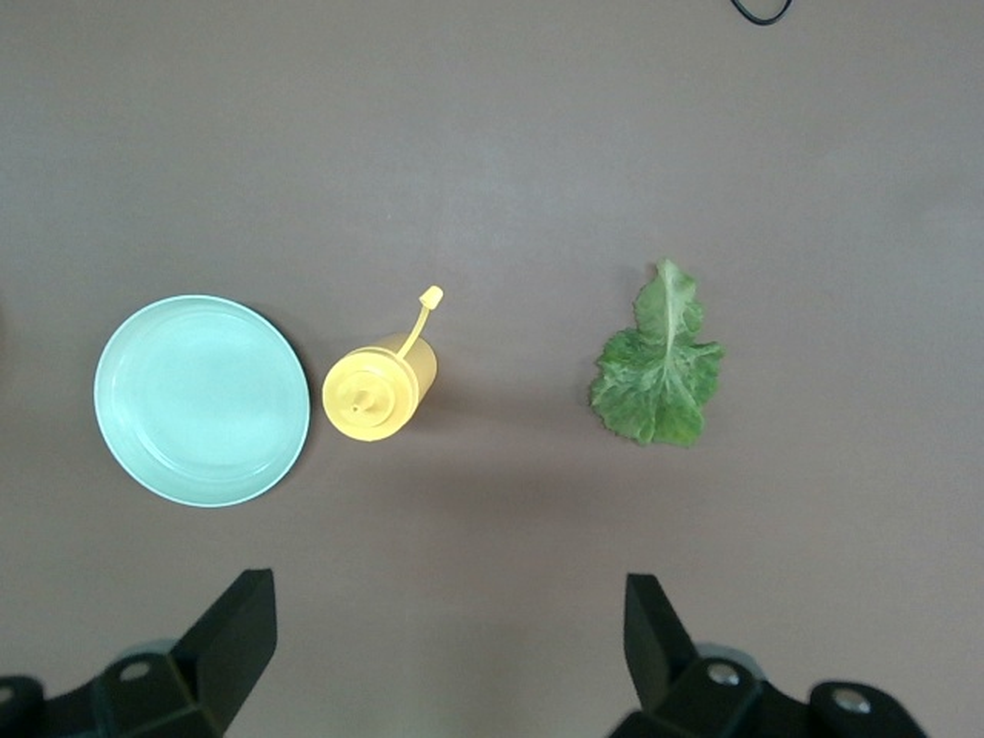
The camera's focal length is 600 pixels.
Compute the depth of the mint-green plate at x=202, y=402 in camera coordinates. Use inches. about 22.1 inches
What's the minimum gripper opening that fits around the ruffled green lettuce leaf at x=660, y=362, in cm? about 10.8 centimetres
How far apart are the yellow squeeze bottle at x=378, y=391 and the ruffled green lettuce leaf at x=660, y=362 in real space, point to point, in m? about 0.275 metres
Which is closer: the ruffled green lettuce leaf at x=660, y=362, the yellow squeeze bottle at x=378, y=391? the yellow squeeze bottle
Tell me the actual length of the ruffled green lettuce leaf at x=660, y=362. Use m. about 0.160 metres
